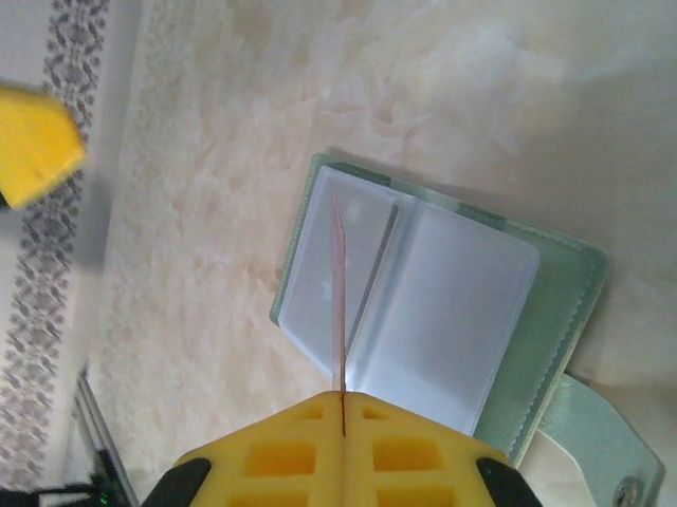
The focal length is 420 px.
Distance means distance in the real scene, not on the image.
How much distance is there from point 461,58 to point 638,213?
0.095 meters

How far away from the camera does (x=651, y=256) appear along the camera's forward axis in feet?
0.387

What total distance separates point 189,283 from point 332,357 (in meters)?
0.220

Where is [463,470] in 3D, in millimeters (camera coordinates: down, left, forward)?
(31, -18, 60)

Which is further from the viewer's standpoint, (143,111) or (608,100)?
(143,111)

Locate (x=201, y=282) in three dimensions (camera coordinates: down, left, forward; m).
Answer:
(0.021, 0.117, 0.354)

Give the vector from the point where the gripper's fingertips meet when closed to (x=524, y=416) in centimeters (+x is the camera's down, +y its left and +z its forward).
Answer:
(1.6, -5.9, 3.9)

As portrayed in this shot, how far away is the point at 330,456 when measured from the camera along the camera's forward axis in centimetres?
6.4

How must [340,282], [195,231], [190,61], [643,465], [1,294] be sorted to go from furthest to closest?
[1,294], [190,61], [195,231], [340,282], [643,465]

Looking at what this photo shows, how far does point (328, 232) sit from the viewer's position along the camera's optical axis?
8.20 inches

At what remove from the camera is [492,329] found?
13.6cm

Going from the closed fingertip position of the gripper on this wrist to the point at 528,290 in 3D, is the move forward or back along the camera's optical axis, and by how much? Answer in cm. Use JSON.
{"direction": "forward", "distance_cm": 3.4}

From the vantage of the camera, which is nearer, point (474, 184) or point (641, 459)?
point (641, 459)

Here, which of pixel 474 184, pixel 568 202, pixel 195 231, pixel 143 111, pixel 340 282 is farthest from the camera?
pixel 143 111

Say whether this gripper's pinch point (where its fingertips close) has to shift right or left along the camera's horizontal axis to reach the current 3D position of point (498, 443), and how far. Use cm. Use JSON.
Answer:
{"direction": "right", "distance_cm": 5.1}

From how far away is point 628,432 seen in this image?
0.118 metres

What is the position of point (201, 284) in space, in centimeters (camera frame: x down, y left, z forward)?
(2.3, 11.7, 35.4)

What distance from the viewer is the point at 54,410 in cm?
68.8

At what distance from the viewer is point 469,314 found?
14.4 cm

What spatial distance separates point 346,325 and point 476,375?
2.70 inches

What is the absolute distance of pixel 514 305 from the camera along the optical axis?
131mm

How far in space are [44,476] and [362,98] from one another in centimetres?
83.4

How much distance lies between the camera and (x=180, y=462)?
0.209 ft

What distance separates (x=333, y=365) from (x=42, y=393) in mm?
699

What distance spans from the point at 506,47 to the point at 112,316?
0.585m

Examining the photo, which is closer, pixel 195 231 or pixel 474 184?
pixel 474 184

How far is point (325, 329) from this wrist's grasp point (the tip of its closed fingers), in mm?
111
